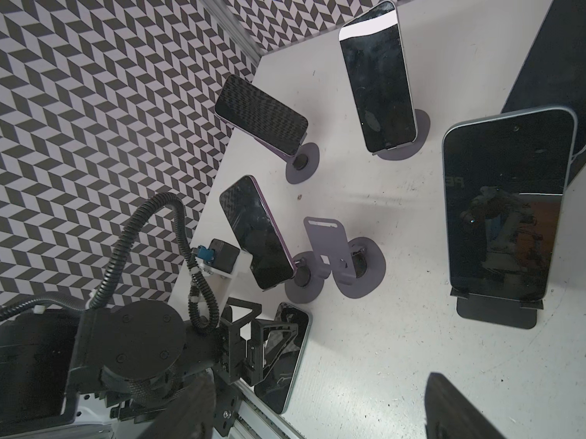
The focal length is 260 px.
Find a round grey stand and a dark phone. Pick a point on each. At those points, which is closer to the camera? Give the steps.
Round grey stand: pixel (299, 169), depth ≈ 49.8 cm
Dark phone: pixel (247, 212), depth ≈ 36.6 cm
Compare the depths: 36.6 < 49.8
Closer: dark phone
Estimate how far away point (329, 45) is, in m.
0.553
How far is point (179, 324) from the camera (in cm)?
22.5
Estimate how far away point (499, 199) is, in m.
0.186
